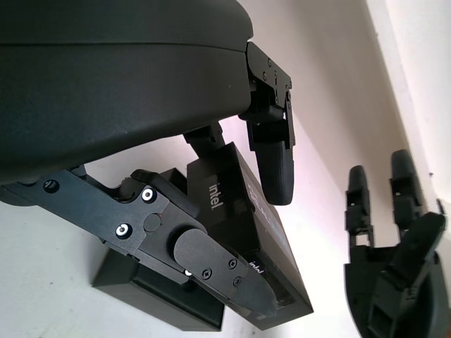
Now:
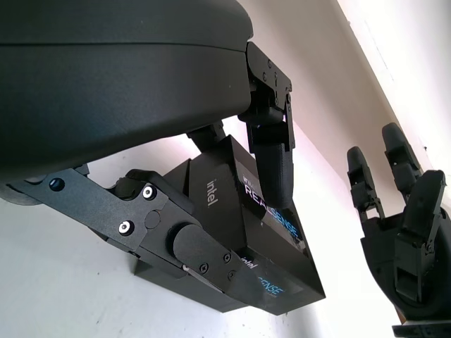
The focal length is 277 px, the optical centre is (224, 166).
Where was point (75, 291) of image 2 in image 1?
[18, 303]
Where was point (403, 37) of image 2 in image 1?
[431, 59]
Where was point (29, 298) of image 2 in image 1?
out of view
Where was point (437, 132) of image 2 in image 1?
[449, 162]
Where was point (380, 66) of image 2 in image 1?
[401, 85]
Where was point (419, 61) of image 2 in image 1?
[443, 86]
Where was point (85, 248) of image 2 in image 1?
[41, 254]
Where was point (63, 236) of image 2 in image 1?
[17, 240]
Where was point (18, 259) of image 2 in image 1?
out of view
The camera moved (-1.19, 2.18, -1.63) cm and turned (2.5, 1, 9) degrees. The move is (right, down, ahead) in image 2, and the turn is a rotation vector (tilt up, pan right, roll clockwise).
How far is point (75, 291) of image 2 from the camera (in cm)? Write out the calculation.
In image 1: (18, 303)
Lens distortion: small
Corrected for the turn = (18, 303) rotated by (-2.5, -1, -9) degrees = (31, 353)
Parallax in y = 353 − 291 = 62 px
Pixels from centre = 353 − 166 = 187 px
Depth = (focal length × move down − pixels from centre × move ahead) ÷ parallax = (277 × 2.18 − 187 × (-1.63)) ÷ 62 = (603.86 − (-304.81)) ÷ 62 = 908.67 ÷ 62 = 14.7 cm
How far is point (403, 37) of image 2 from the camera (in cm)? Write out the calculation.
In image 1: (431, 59)
Lens distortion: small
Corrected for the turn = (431, 59) rotated by (-2.5, -1, -9) degrees = (402, 44)
Parallax in y = 44 − 37 = 7 px, too small to triangulate
Estimated depth ≈ 58.0 cm
